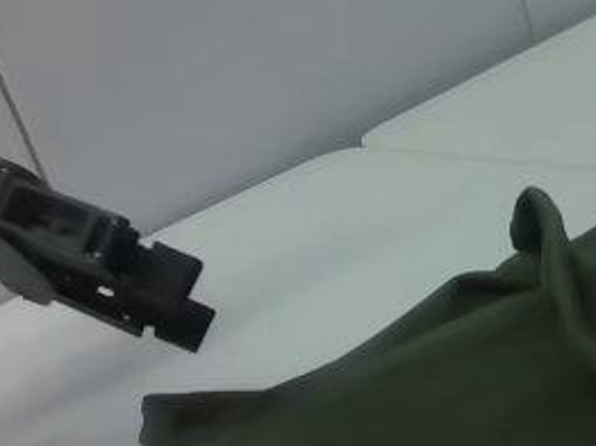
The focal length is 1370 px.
I'm trying to figure out if the spot at pixel <465, 23> or the spot at pixel <444, 435> is closer to the camera. Which?
The closer one is the spot at pixel <444, 435>.
Distance from the spot at pixel <572, 128> to the spot at pixel <78, 376>, in cm?
roughly 31.1 cm
In the actual world, the spot at pixel <162, 17> is how far from the spot at pixel <465, 23>, in cm?
They're about 23.3 cm apart.
Estimate the camera's range to the spot at pixel <78, 376>. In cm, please.
Depth: 69.3 cm.
What's the camera depth reading for the spot at pixel <572, 128>, in cm?
It's 79.1 cm away.
